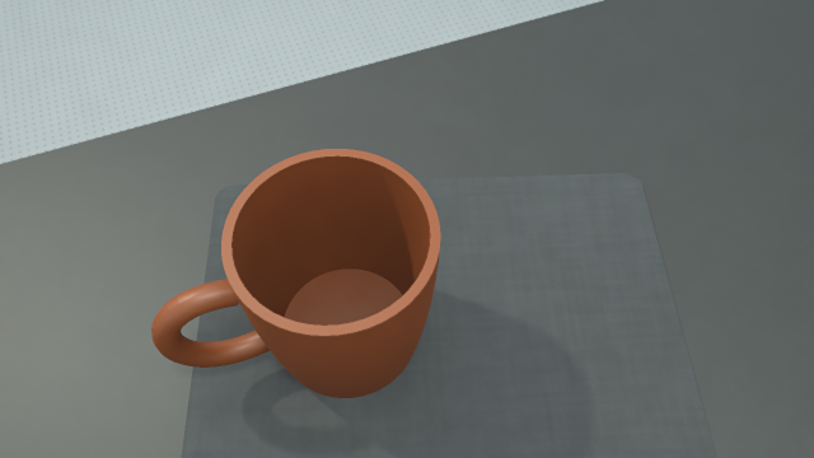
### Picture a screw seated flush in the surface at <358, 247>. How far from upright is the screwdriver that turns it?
83 deg.

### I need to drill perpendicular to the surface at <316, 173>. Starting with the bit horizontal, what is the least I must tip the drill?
1 deg.

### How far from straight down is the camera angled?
32 deg.

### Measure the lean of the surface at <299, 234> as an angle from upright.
5 deg.

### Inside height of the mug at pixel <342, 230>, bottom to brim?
7.5 centimeters.

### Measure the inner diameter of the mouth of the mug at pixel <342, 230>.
6.8 centimeters.

